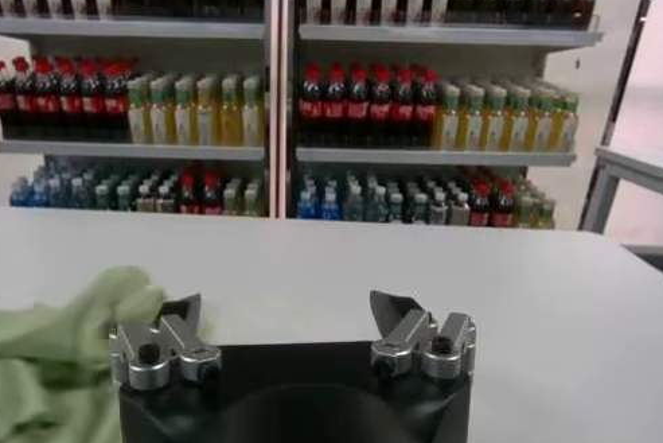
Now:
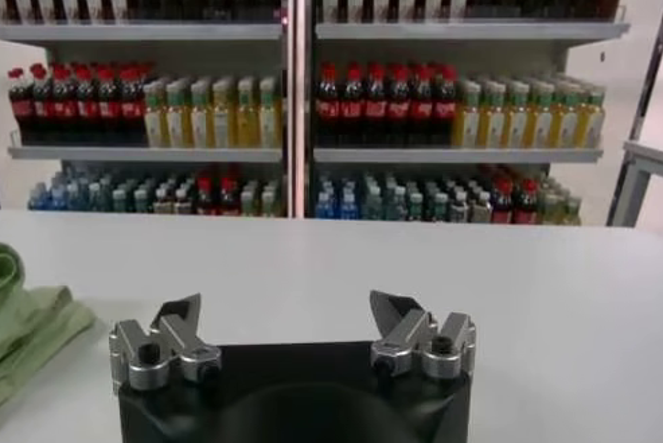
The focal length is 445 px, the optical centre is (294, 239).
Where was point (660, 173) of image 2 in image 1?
[628, 178]
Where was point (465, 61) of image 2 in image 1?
[446, 64]
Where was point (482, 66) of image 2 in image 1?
[462, 70]
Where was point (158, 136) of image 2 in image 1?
[141, 133]
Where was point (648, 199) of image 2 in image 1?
[617, 203]
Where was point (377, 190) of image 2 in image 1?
[358, 189]
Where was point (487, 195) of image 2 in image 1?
[465, 196]
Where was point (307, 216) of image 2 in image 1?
[289, 215]
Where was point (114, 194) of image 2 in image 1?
[97, 189]
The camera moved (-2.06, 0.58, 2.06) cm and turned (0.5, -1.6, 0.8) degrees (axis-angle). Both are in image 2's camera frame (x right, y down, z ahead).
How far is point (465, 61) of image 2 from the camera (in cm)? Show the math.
In image 1: (446, 64)
Lens distortion: small
With the camera's turn undone = (446, 64) rotated by (-0.5, 1.6, -0.8) degrees = (457, 65)
Disparity in x = 457 - 465 = -8 px, too small to triangulate
Depth by eye ≈ 160.1 cm
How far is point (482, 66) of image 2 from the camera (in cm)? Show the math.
In image 1: (462, 70)
Lens distortion: small
With the camera's turn undone = (462, 70) rotated by (-0.5, 1.6, -0.8) degrees = (473, 70)
Disparity in x = 473 - 482 = -9 px, too small to triangulate
Depth by eye ≈ 161.2 cm
